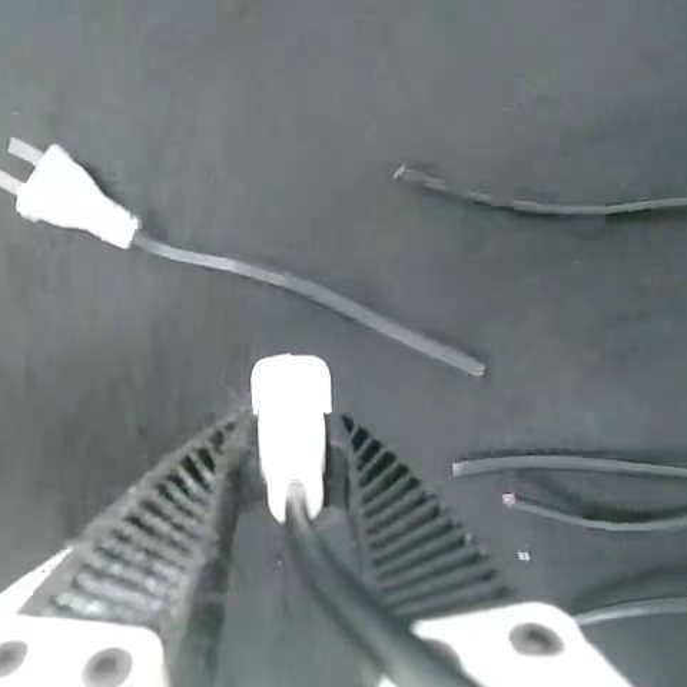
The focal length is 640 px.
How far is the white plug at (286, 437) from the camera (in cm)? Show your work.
Real size: about 1.3 cm
Endpoints: (258, 437), (325, 437)
Apparent size = 325 - 258 = 67 px
Distance = focal length * real size / apparent size = 640 * 1.3 / 67 = 12.4 cm
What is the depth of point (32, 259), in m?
0.233
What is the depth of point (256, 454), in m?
0.126
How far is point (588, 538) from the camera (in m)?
0.209
